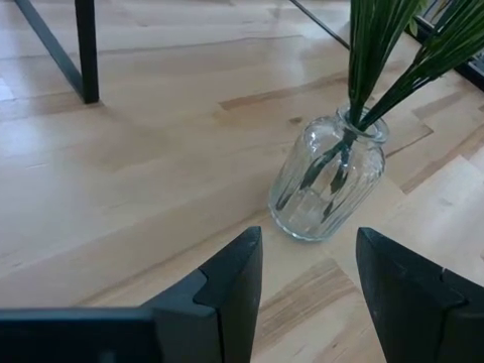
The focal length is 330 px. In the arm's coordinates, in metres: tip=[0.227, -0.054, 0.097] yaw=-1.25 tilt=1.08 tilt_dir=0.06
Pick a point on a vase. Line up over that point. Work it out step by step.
Vase: at (331, 172)
Where the gripper would land: (217, 324)
Gap right in the picture: about 0.041 m
Gap up in the picture: about 0.077 m
Picture right, in the arm's axes = (cos(yaw), sin(yaw)) = (cos(-1.25), sin(-1.25)) = (0.315, -0.949)
Picture up, in the arm's axes = (-sin(yaw), cos(yaw)) = (0.949, 0.315)
Move = gap right * picture right + gap up * picture up = 0.041 * (0.315, -0.949) + 0.077 * (0.949, 0.315) = (0.086, -0.015) m
Target = tip + move = (0.227, -0.054) + (0.086, -0.015) = (0.313, -0.069) m
Distance to move = sqrt(0.086^2 + (-0.015)^2) = 0.087 m
Already lined up (within 0.02 m)? 0.087 >= 0.02, so no
